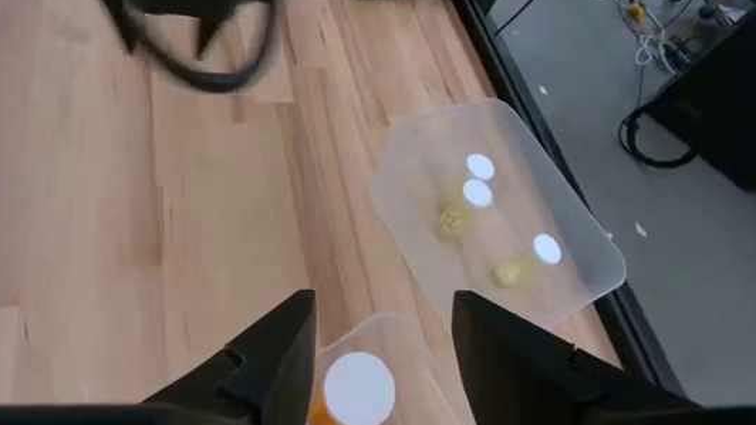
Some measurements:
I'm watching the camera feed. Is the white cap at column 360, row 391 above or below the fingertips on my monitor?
Below
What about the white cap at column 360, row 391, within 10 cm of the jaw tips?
Nope
